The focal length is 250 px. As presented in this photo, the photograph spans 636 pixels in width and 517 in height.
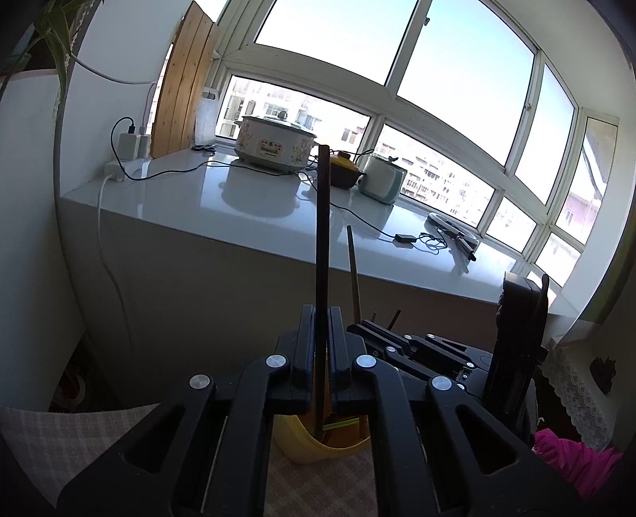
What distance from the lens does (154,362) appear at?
378mm

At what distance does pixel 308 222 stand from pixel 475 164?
1.075 meters

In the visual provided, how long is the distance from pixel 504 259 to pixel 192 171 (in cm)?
126.9

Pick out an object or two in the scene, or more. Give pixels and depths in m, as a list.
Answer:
- dark chopstick (322, 222): 0.096 m

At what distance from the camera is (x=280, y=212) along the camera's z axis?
0.436m

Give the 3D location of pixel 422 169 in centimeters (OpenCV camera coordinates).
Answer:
(49.3, -39.1, 104.5)

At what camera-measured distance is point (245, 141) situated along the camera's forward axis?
25.86 inches

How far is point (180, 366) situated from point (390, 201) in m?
0.802

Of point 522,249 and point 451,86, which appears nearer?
point 451,86

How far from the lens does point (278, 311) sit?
346 millimetres

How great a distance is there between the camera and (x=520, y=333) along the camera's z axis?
0.269ft

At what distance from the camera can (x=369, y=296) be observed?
356 millimetres

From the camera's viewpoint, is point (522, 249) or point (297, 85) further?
point (522, 249)

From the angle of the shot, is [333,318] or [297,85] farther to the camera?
[297,85]

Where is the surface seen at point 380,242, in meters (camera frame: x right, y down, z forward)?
(0.123, -0.019, 0.479)

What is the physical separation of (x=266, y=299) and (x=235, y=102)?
0.868 meters

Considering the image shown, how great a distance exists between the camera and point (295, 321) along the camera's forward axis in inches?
14.17

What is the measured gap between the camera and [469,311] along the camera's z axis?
1.365 ft
